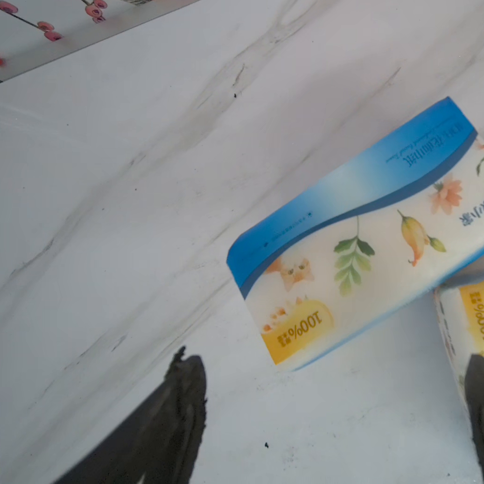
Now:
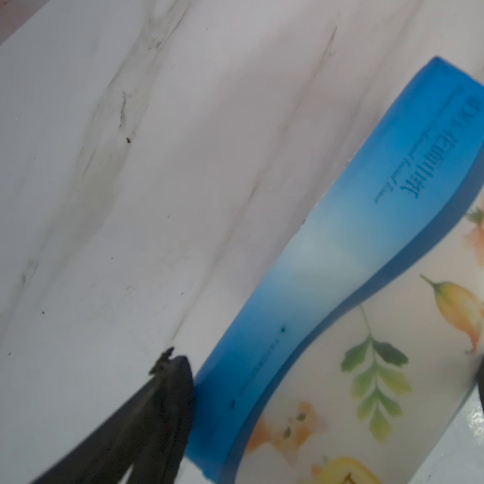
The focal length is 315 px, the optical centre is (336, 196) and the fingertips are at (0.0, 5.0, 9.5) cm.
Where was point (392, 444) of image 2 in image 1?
[350, 301]
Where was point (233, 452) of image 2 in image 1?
[257, 269]
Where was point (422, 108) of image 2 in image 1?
[430, 120]
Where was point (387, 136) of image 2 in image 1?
[405, 130]
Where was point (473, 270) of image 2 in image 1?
[427, 215]
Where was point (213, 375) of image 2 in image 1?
[259, 227]
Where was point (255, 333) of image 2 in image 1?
[293, 211]
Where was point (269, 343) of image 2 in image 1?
[299, 218]
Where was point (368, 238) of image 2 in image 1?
[375, 180]
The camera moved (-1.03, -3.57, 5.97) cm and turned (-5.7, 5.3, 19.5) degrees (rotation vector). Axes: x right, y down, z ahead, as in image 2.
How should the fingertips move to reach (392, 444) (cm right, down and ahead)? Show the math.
Same point in image 1: (350, 301)
Lens distortion: small
Corrected for the turn = (350, 301) rotated by (5.7, -5.3, -19.5) degrees = (349, 262)
Parallax in y = 262 − 444 = -182 px
Pixels from centre = 262 − 196 = 66 px
Depth = (focal length × move down − pixels from centre × move ahead) ÷ parallax = (315 × (-3.57) − 66 × 5.97) ÷ (-182) = (-1124.55 − 394.02) ÷ (-182) = -1518.57 ÷ (-182) = 8.3 cm
Right of the camera ≈ 1.5 cm
Down from the camera ≈ 6.1 cm
From the fingertips = (right, down, depth) − fingertips = (1.5, 6.1, 8.3) − (0.0, 5.0, 9.5) = (1.5, 1.1, -1.2) cm
Would the fingertips close on that exact spot? yes
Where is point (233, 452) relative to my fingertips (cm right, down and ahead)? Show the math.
Same point in image 1: (257, 269)
Lens distortion: small
Corrected for the turn = (257, 269) rotated by (5.7, -5.3, -19.5) degrees = (252, 265)
Parallax in y = 265 − 452 = -187 px
Pixels from centre = 265 − 196 = 69 px
Depth = (focal length × move down − pixels from centre × move ahead) ÷ parallax = (315 × (-3.57) − 69 × 5.97) ÷ (-187) = (-1124.55 − 411.93) ÷ (-187) = -1536.48 ÷ (-187) = 8.2 cm
Right of the camera ≈ -2.7 cm
Down from the camera ≈ 6.2 cm
From the fingertips = (right, down, depth) − fingertips = (-2.7, 6.2, 8.2) − (0.0, 5.0, 9.5) = (-2.7, 1.2, -1.3) cm
Would the fingertips close on that exact spot? maybe
